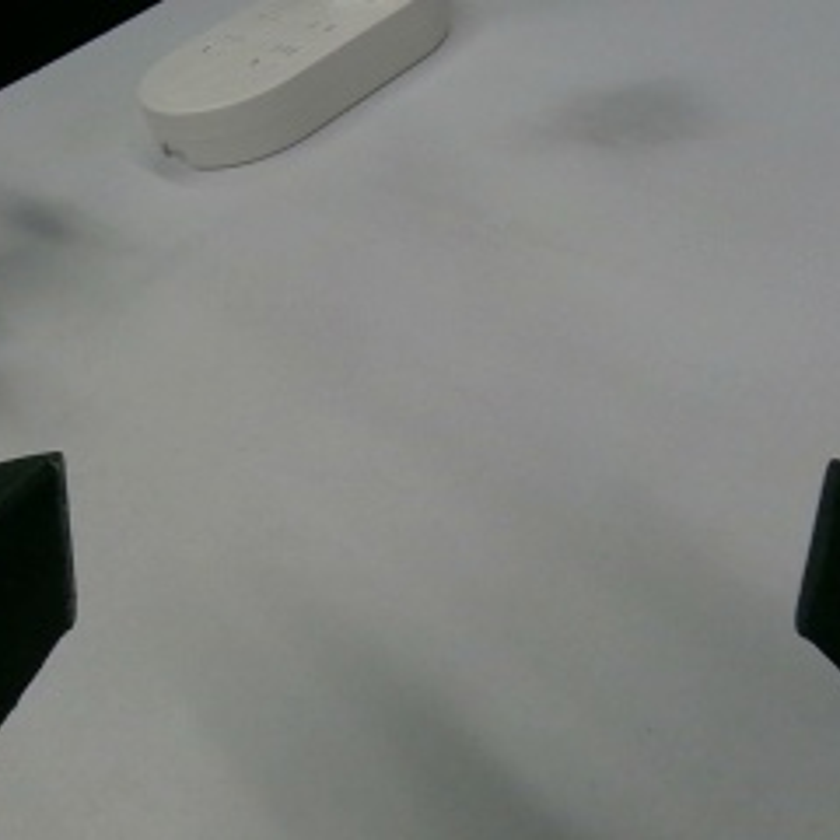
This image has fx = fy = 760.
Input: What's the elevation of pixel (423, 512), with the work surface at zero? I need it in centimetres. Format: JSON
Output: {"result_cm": 0.0}
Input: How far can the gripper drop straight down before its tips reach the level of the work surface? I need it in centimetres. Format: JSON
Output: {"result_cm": 8.3}
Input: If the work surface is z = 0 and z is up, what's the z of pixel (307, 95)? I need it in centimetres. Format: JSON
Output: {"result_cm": 1.8}
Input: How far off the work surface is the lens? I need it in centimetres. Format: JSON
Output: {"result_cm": 17.0}
